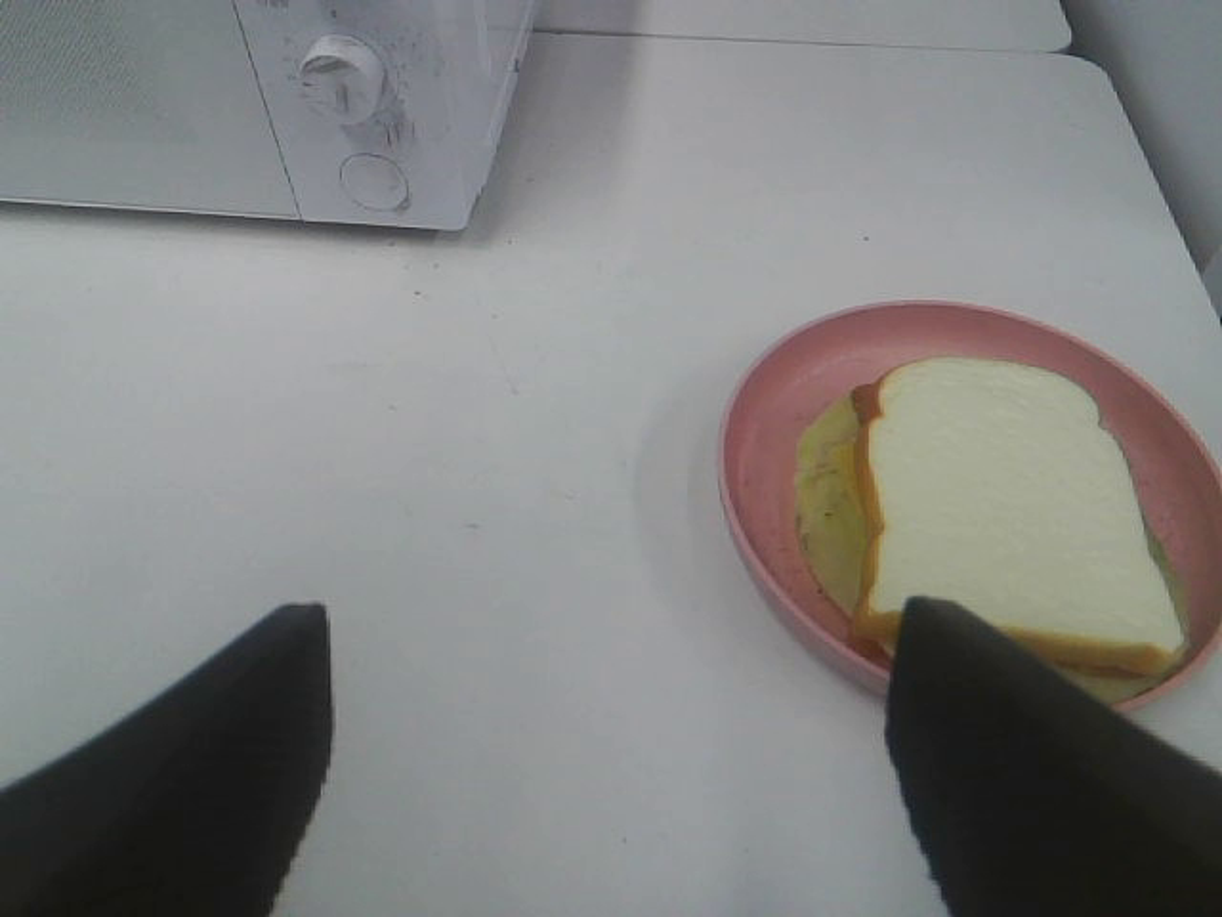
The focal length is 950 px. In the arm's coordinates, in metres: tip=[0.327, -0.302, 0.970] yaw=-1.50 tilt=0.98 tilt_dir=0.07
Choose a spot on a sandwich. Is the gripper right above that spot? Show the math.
Sandwich: pixel (1012, 509)
Where the gripper would land: below the picture
Gap right in the picture ≈ 0.157 m
Gap up in the picture ≈ 0.136 m
Picture right, in the arm's axes = (cos(yaw), sin(yaw)) = (cos(-1.50), sin(-1.50)) = (0.071, -0.997)
Picture up, in the arm's axes = (-sin(yaw), cos(yaw)) = (0.997, 0.071)
Move = gap right × picture right + gap up × picture up = 0.157 × (0.071, -0.997) + 0.136 × (0.997, 0.071) = (0.147, -0.147) m
Target = tip + move = (0.327, -0.302) + (0.147, -0.147) = (0.474, -0.449) m
Length of the move = √(0.147² + (-0.147)²) = 0.208 m
Lined up (within 0.02 m)? 0.208 ≥ 0.02, so no
